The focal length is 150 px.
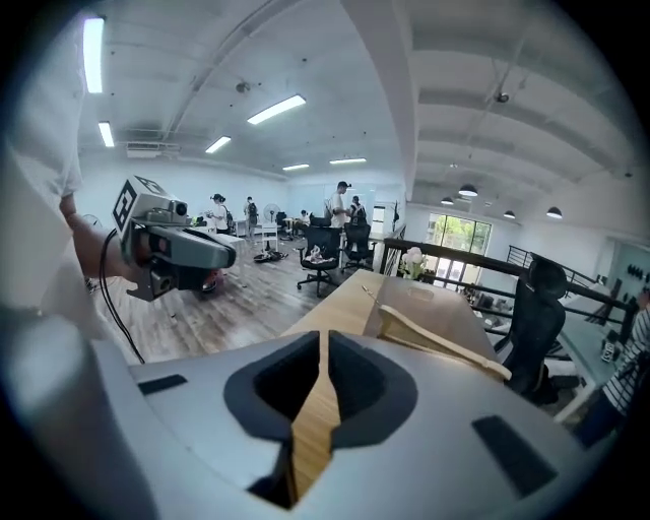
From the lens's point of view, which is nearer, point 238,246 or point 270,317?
point 270,317

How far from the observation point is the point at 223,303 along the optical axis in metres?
1.758

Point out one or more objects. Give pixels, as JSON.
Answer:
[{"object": "hangers", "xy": [437, 340]}]

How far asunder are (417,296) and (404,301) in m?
0.047

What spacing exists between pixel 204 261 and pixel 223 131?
543.9cm

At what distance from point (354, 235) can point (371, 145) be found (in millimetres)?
3587

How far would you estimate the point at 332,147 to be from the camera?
4.597 metres

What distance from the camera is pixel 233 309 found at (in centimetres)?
168.3

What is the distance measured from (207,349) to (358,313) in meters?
1.409

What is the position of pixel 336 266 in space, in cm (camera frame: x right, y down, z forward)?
(16.8, 13.5, 223.8)

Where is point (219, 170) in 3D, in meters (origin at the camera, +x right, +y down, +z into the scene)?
(-3.565, -2.960, 4.171)

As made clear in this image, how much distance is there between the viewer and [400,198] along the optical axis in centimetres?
482.8

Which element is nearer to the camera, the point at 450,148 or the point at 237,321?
the point at 237,321

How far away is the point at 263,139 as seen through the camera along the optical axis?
4005mm

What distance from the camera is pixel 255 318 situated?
1.596 m

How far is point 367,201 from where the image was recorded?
5.194 m

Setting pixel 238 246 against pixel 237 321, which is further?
pixel 238 246

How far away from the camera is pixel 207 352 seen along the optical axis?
1031 millimetres
